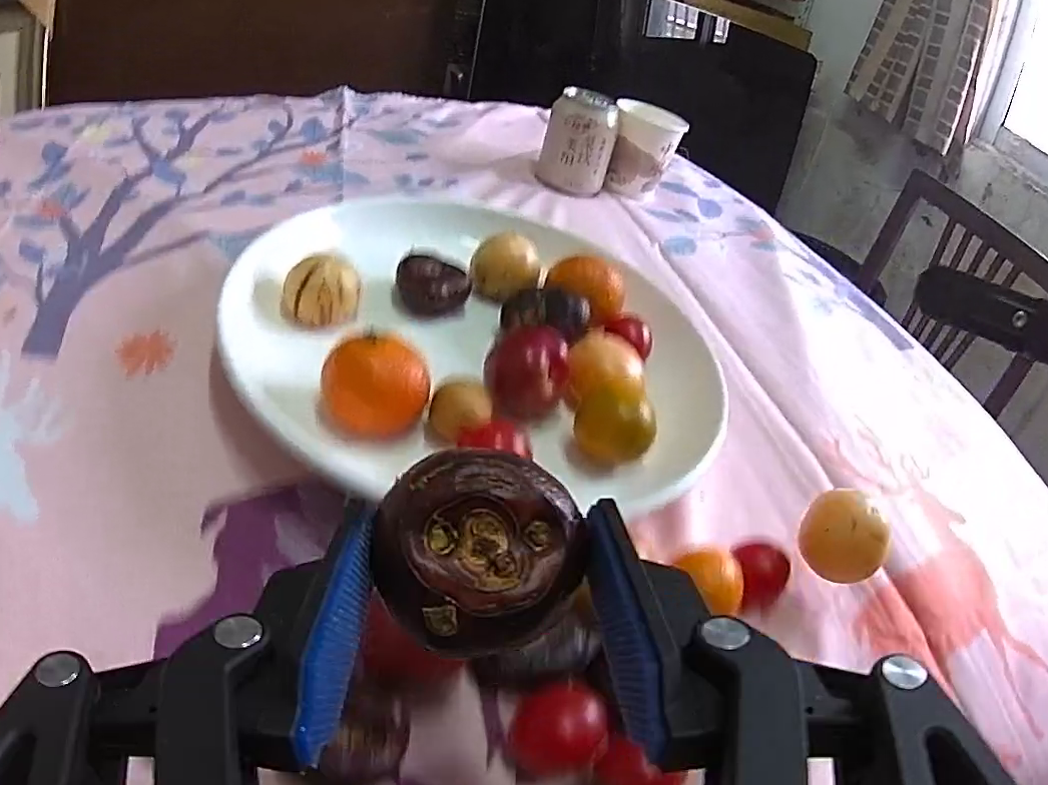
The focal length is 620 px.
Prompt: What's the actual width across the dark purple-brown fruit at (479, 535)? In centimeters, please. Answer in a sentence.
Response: I'd estimate 3.9 centimetres.

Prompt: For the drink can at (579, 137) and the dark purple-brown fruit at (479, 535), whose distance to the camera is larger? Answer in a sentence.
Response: The drink can is further away.

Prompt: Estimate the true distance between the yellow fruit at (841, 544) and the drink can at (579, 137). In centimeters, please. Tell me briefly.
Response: Around 41.6 centimetres, point to point.

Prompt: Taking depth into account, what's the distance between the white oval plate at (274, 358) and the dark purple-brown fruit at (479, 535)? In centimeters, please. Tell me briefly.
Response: Best guess: 19.6 centimetres.

